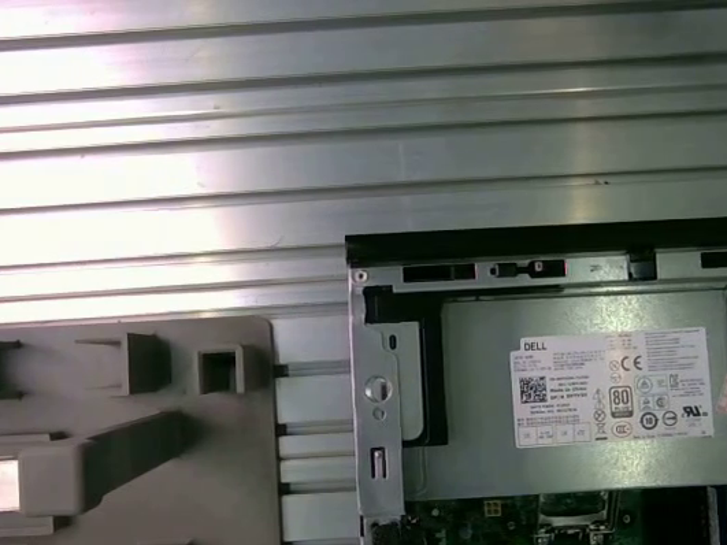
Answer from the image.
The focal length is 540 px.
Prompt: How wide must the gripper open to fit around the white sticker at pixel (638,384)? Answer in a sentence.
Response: To grasp the white sticker at pixel (638,384), the gripper must open about 4.1 cm.

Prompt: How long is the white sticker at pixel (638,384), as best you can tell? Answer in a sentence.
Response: Based on the photo, the length of the white sticker at pixel (638,384) is estimated at 7.7 cm.

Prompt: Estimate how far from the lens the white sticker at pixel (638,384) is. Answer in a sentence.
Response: The camera sees the white sticker at pixel (638,384) at a depth of 20.9 cm.

